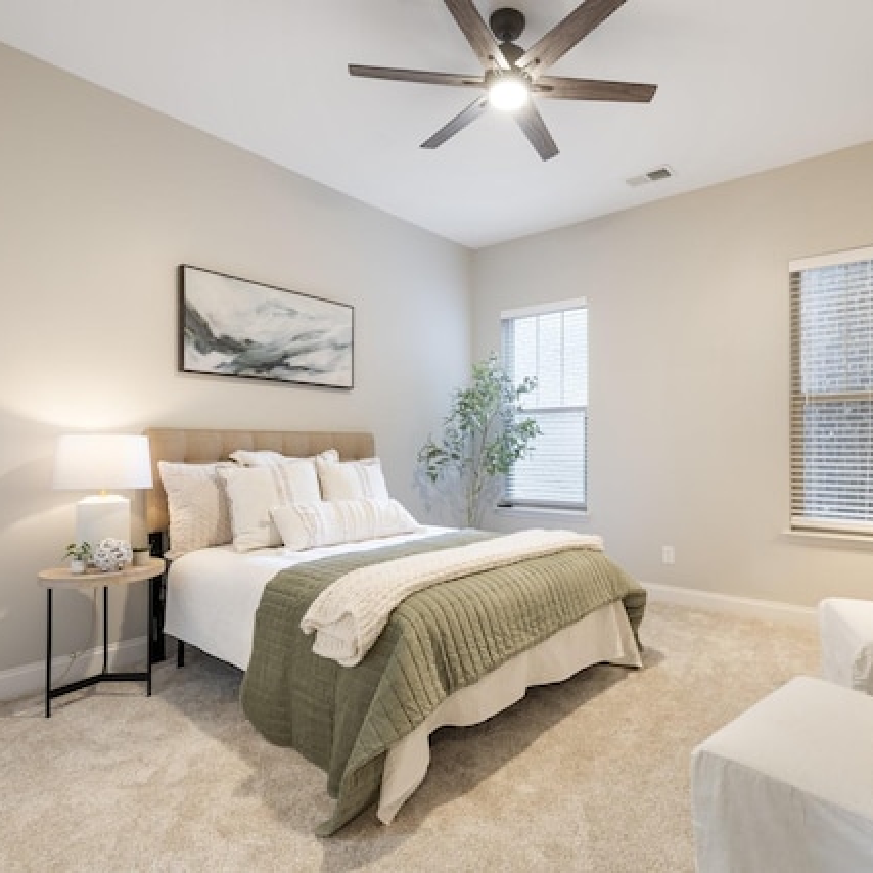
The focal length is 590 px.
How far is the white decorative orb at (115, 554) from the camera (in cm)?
253.9
